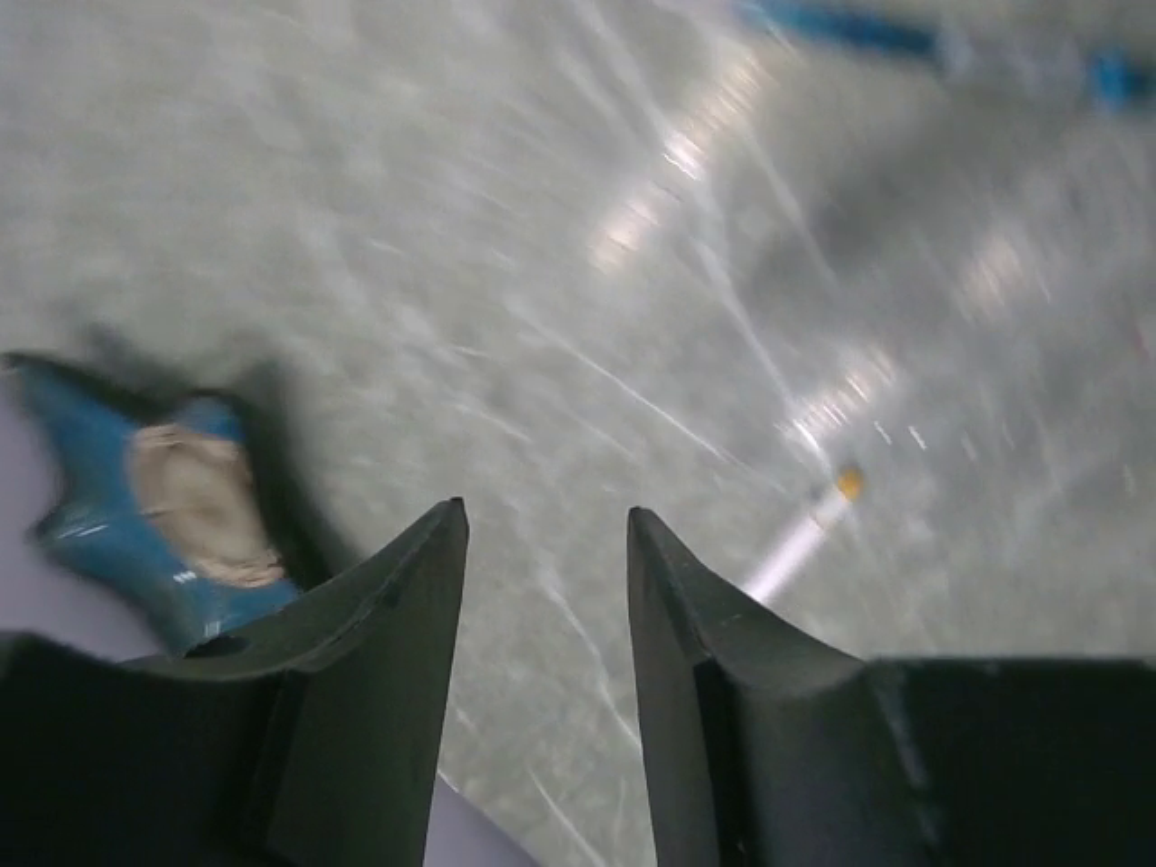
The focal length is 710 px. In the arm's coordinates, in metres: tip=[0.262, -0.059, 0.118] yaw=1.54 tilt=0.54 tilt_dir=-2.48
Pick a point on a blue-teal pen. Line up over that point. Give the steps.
Blue-teal pen: at (1044, 67)
Where the gripper would land: (681, 346)
Error right in the picture ~ 0.087 m
Error up in the picture ~ 0.087 m
Picture right, in the arm's axes = (cos(yaw), sin(yaw)) = (cos(1.54), sin(1.54)) = (0.031, 1.000)
Picture up, in the arm's axes = (-sin(yaw), cos(yaw)) = (-1.000, 0.031)
Move = error right * picture right + error up * picture up = 0.087 * (0.031, 1.000) + 0.087 * (-1.000, 0.031) = (-0.084, 0.090) m
New position = tip + move = (0.262, -0.059) + (-0.084, 0.090) = (0.178, 0.031) m
Distance to move = sqrt((-0.084)**2 + 0.090**2) = 0.123 m
Lined up before the move (within 0.02 m)? 0.123 >= 0.02, so no
